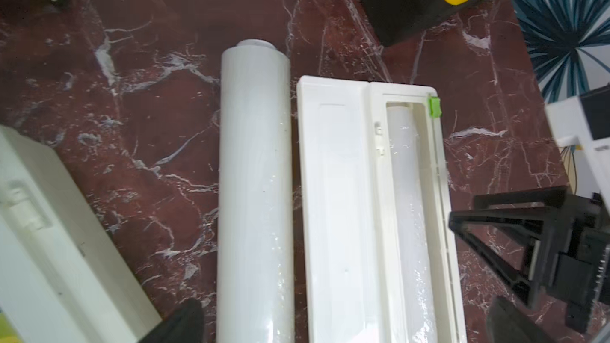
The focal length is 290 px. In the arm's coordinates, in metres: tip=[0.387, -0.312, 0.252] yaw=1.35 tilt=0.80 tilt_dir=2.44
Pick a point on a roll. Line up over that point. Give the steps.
Roll: pixel (255, 240)
Where the gripper would land: (257, 251)
Error right in the image ≈ -0.002 m
Error up in the image ≈ 0.008 m
Image right, in the arm's axes = (cos(yaw), sin(yaw)) = (cos(1.35), sin(1.35)) = (0.219, 0.976)
Image up, in the arm's axes = (-sin(yaw), cos(yaw)) = (-0.976, 0.219)
Move = error right × image right + error up × image up = -0.002 × (0.219, 0.976) + 0.008 × (-0.976, 0.219) = (-0.008, 0.000) m
Goal = tip + move = (0.387, -0.312) + (-0.008, 0.000) = (0.379, -0.312) m
Distance to move = √((-0.008)² + 0.000²) = 0.008 m
Already lined up (within 0.02 m)? 0.008 < 0.02, so yes
